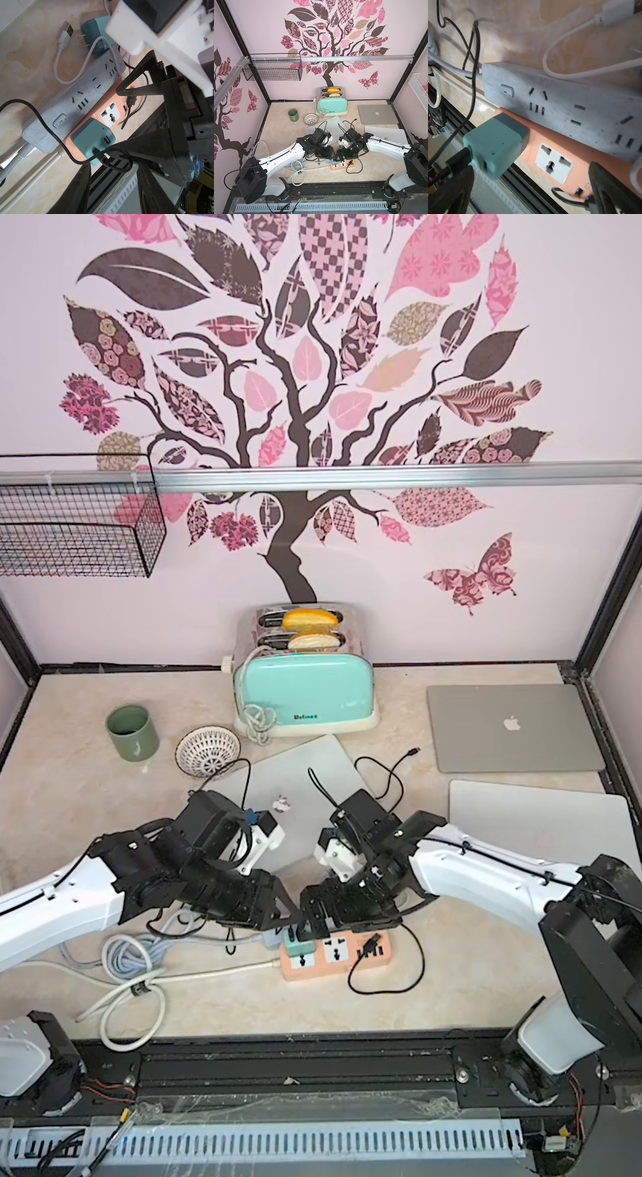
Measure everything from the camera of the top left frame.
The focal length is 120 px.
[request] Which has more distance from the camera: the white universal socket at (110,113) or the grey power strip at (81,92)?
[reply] The white universal socket.
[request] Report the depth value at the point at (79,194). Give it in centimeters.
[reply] 7.0 centimeters.
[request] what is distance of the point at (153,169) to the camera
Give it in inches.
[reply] 4.8 inches.
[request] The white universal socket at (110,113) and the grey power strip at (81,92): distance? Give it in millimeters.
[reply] 61 millimeters.
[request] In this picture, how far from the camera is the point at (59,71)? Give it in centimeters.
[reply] 17.2 centimeters.
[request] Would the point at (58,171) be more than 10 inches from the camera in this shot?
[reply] No.
